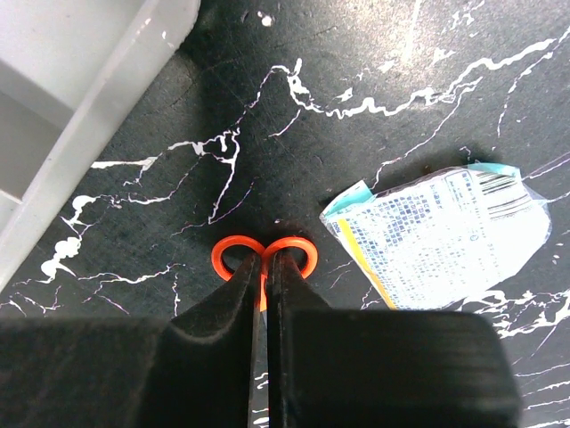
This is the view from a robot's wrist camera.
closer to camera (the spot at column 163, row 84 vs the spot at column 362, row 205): the spot at column 163, row 84
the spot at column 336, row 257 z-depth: 0.152m
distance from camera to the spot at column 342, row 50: 0.101m
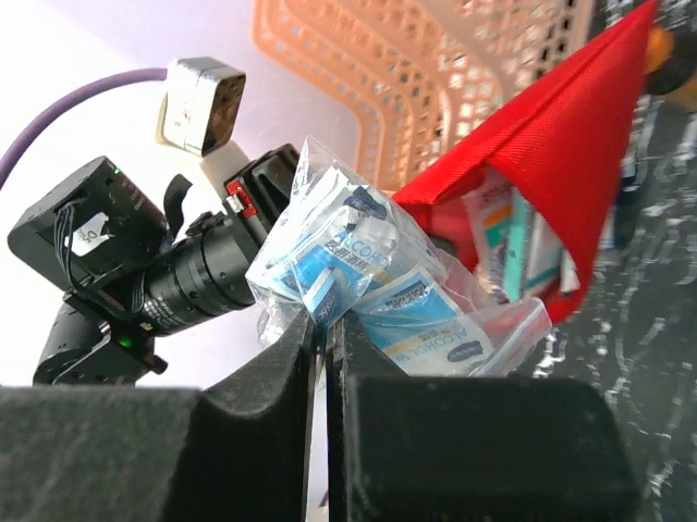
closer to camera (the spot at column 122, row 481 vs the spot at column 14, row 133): the spot at column 122, row 481
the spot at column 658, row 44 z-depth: 0.271m
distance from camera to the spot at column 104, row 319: 0.268m
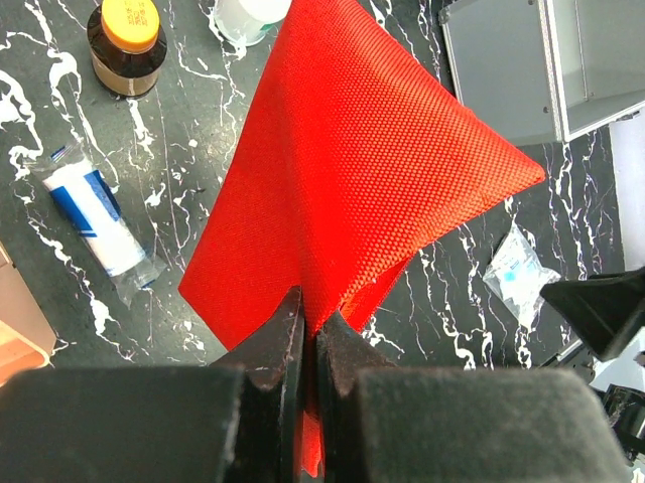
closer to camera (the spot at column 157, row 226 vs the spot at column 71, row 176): the spot at column 71, row 176
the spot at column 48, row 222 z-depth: 0.285m
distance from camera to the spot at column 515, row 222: 0.518m
